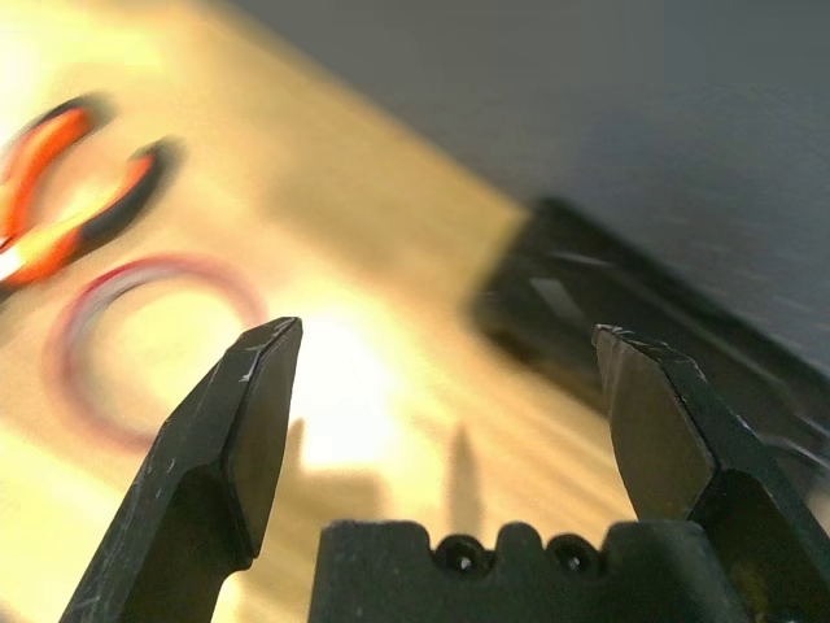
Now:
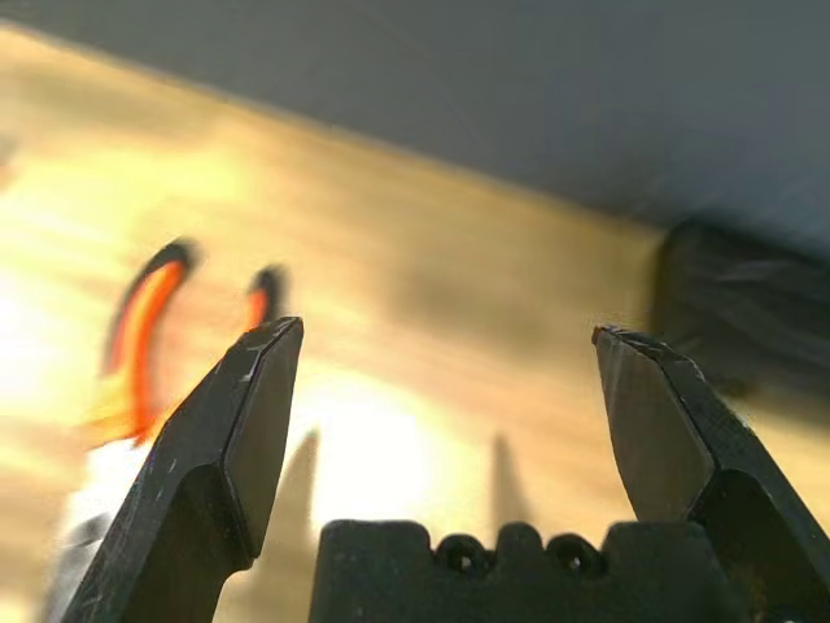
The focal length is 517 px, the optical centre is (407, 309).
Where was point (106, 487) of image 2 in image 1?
out of view
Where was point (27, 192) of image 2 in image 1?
out of view
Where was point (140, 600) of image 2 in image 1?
on the gripper
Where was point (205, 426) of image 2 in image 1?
on the gripper
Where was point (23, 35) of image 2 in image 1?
out of view
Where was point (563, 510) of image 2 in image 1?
[351, 412]
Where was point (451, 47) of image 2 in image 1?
out of view
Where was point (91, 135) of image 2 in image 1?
out of view
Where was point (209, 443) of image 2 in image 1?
on the gripper
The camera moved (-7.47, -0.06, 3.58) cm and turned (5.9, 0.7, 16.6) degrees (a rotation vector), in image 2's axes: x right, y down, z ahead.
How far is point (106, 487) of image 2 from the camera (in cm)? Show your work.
Match in image 1: out of view, so can't triangulate
Depth ~ 19.2 cm
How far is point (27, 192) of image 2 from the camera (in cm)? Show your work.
Match in image 1: out of view, so can't triangulate
Depth ~ 24.6 cm
